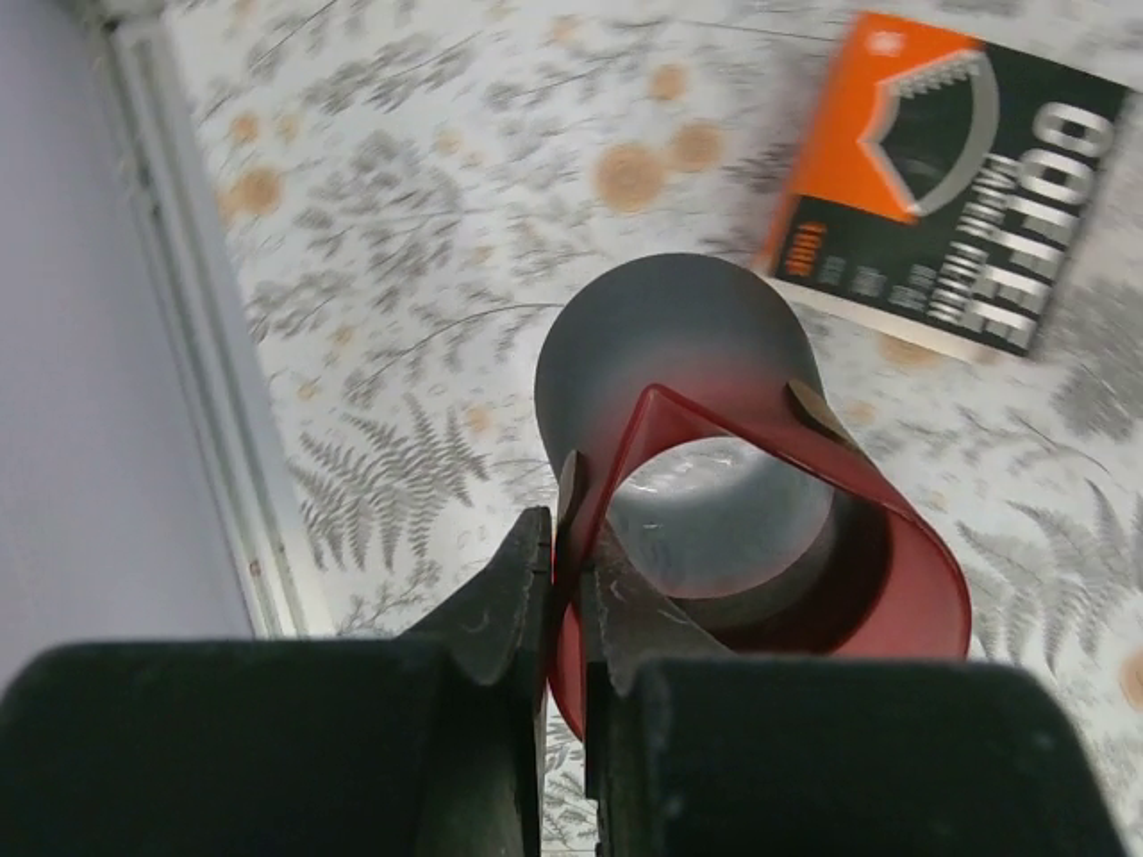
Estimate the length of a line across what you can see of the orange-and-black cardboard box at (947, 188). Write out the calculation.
True span ≈ 13.1 cm
Endpoints: (809, 136), (1074, 237)
Span in pixels = √((1074 - 809)² + (237 - 136)²) = 284 px
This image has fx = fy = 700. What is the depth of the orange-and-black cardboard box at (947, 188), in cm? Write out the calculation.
Distance from the camera = focal length · true span / span in pixels = 700 · 13.1 / 284 = 32.3 cm
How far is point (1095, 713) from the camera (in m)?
0.394
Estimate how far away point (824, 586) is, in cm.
15.8
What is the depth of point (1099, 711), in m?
0.393
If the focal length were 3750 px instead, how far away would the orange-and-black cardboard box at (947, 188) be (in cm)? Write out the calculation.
Distance from the camera = focal length · true span / span in pixels = 3750 · 13.1 / 284 = 173.0 cm
